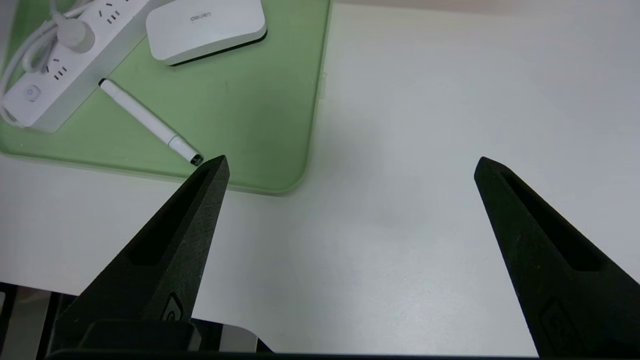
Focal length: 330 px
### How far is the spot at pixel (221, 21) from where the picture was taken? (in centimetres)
The spot at pixel (221, 21) sits about 34.1 cm away.

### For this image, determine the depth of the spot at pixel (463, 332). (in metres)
Roughly 0.317 m.

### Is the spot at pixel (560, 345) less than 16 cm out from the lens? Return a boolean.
true

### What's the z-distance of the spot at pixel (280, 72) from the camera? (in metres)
0.363 m from the camera.

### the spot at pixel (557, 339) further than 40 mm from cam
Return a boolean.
true

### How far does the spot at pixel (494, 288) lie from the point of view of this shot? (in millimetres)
Roughly 319 mm from the viewpoint.

